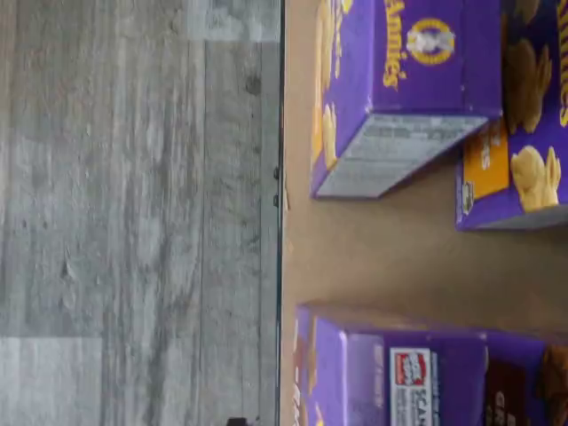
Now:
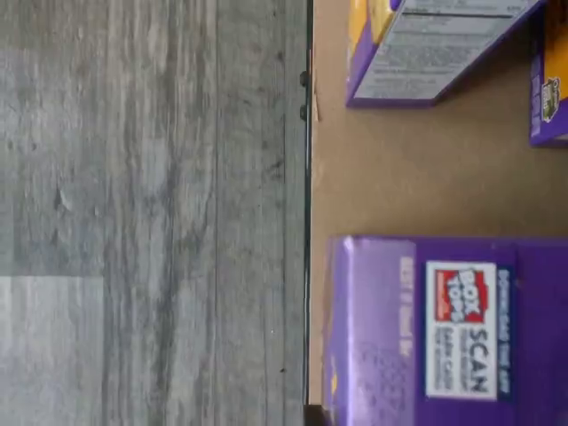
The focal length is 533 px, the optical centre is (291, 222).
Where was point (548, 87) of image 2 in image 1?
[466, 187]
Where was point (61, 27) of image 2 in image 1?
[72, 124]
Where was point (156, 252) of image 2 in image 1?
[149, 315]
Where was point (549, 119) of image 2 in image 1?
[468, 212]
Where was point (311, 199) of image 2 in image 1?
[282, 272]
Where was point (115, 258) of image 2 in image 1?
[113, 320]
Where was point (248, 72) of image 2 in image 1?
[230, 162]
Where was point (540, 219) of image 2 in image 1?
[465, 289]
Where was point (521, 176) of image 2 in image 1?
[449, 254]
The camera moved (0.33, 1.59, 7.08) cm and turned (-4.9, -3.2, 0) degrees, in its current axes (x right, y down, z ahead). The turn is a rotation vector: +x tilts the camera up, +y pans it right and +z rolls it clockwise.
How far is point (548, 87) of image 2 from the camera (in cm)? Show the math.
In image 1: (466, 187)
Lens distortion: small
Corrected for the turn = (466, 187) rotated by (4.9, 3.2, 0) degrees = (501, 140)
Parallax in y = 140 - 87 = 53 px
Pixels from centre = 140 - 222 = -82 px
Depth = (focal length * move down - pixels from centre * move ahead) / parallax = (533 * 1.59 - (-82) * 7.08) / 53 = (847.47 - (-580.56)) / 53 = 1428.03 / 53 = 26.9 cm
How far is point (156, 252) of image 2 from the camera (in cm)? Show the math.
In image 1: (149, 315)
Lens distortion: small
Corrected for the turn = (149, 315) rotated by (4.9, 3.2, 0) degrees = (182, 268)
Parallax in x = 182 - 156 = 26 px
Pixels from centre = 182 - 291 = -109 px
Depth = (focal length * move right - pixels from centre * move ahead) / parallax = (533 * 0.33 - (-109) * 7.08) / 26 = (175.89 - (-771.72)) / 26 = 947.61 / 26 = 36.4 cm
